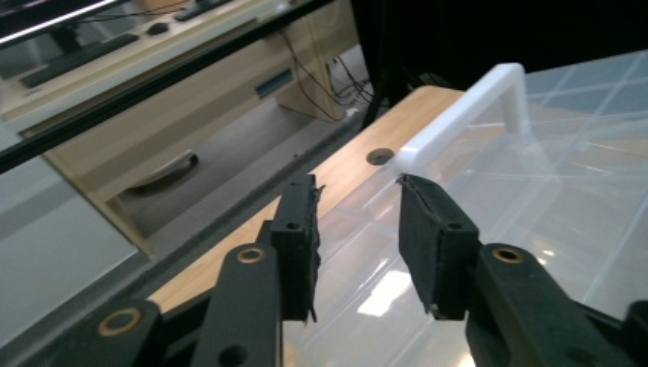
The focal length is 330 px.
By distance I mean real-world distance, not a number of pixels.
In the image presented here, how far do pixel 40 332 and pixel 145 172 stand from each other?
2.041ft

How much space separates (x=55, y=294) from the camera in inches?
43.51

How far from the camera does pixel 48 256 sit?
1063 millimetres

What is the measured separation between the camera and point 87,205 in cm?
109.5

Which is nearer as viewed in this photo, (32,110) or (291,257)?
(291,257)

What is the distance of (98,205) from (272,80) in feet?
2.630

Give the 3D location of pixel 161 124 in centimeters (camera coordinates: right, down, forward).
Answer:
(-58.9, -21.4, 119.5)

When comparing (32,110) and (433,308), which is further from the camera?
(32,110)

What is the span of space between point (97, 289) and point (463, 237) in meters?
1.452

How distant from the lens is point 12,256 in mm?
1015

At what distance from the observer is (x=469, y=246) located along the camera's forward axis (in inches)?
2.95

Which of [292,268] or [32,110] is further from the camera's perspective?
[32,110]

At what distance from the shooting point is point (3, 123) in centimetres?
86.6

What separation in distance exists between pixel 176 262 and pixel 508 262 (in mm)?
1459

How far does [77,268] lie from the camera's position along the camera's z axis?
3.679ft

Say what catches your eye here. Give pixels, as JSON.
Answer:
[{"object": "translucent lid", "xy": [535, 190]}, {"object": "white handle", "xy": [466, 107]}]

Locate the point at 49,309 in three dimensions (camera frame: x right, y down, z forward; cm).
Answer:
(-92.3, 42.3, 110.6)

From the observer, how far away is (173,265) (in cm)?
133.2
